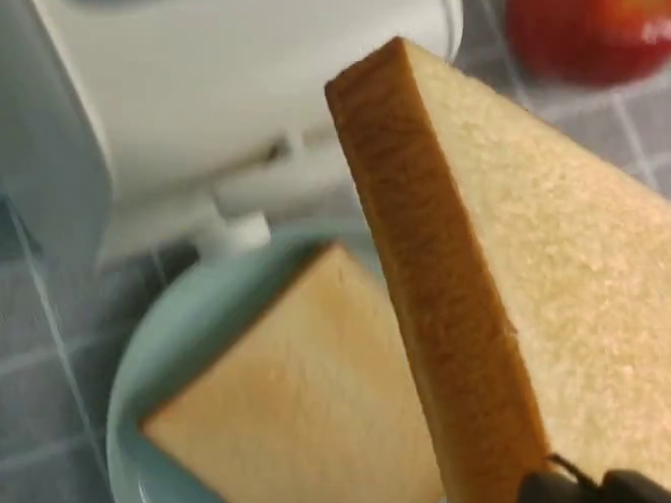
how far away is the red apple @ (603, 5) from the camera in this shot
In cm, please. 41.0
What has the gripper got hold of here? a thick slice of bread
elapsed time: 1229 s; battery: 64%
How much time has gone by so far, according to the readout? 1229 s
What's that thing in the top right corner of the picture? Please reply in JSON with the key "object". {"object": "red apple"}
Which is more close to camera, point (37, 464) or point (376, 2)? point (376, 2)
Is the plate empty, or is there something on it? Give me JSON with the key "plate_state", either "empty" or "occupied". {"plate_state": "occupied"}
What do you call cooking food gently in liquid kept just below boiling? simmering
What's the camera's distance to the cream-white bread machine @ (178, 83) in cm? 23.4
Point (460, 384) closer than point (245, 350)? Return a boolean. True
